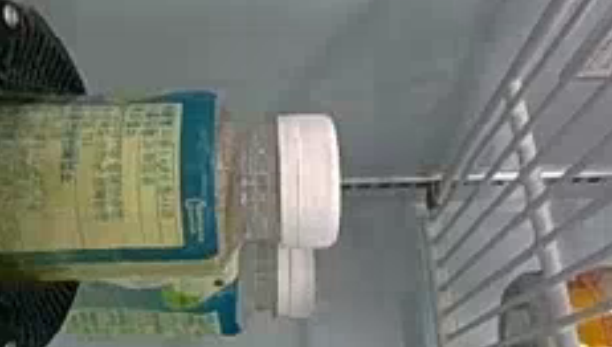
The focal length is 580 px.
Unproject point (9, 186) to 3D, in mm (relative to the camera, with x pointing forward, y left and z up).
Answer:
(135, 72, -3)

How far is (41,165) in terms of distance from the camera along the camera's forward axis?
5.34 inches

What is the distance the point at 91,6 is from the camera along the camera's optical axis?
0.242 m

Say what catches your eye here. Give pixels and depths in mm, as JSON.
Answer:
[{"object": "bottle", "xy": [133, 178], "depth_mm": 133}]

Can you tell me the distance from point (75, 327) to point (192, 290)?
2.39 inches

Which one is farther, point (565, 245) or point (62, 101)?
point (565, 245)

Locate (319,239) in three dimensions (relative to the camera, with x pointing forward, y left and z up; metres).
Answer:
(0.154, -0.003, -0.018)

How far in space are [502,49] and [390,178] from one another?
0.151 meters

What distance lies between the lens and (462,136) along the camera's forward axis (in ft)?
1.215

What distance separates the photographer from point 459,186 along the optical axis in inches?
14.52

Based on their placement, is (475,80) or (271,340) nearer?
(475,80)

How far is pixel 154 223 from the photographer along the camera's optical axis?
5.29 inches

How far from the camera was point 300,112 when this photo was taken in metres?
0.333

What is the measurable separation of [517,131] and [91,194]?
0.690ft

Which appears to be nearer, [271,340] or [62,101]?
[62,101]

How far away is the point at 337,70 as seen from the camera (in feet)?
0.975

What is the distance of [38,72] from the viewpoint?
15.7cm

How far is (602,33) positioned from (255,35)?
14.2 cm
